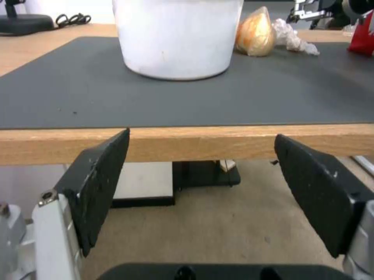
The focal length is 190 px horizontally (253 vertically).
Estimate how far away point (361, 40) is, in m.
0.448
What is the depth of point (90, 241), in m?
0.084
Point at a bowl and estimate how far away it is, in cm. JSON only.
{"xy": [175, 39], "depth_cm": 23.7}
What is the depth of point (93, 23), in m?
0.707
